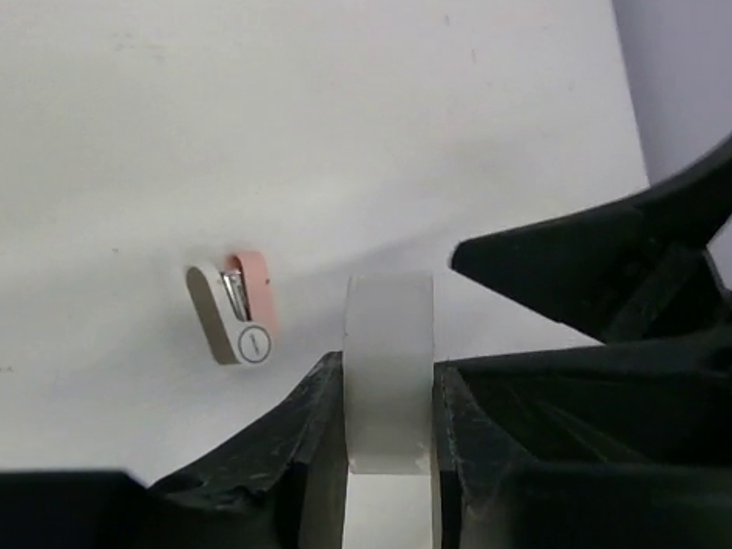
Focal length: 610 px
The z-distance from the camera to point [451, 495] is 8 centimeters.
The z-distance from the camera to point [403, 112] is 47 centimeters.
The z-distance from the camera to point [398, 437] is 14 centimeters.
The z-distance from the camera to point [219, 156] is 38 centimeters.
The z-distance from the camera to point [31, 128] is 32 centimeters.
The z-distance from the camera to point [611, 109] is 67 centimeters.
